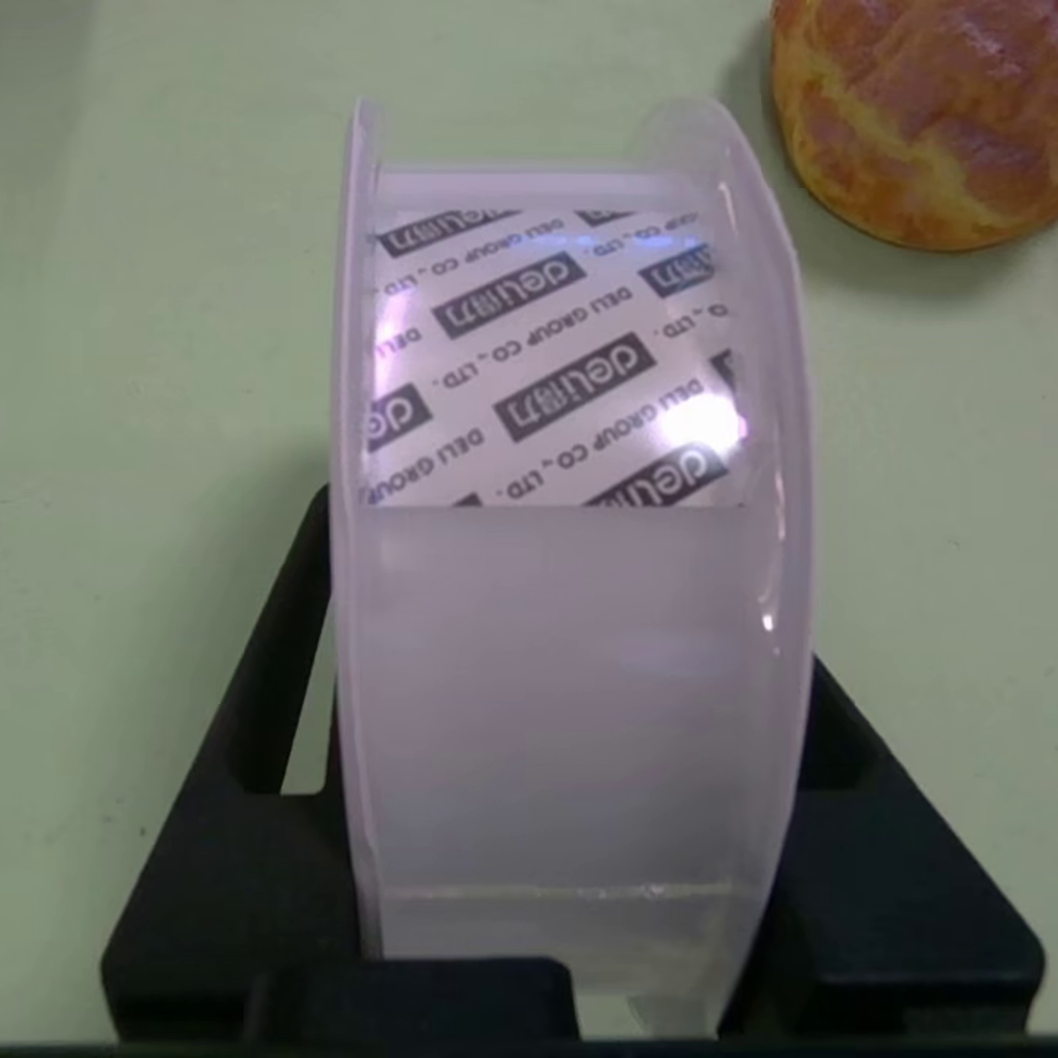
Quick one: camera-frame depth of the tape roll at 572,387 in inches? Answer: approximately 3.5 inches
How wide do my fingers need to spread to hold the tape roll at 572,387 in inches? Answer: approximately 1.6 inches
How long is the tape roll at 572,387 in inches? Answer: approximately 3.3 inches
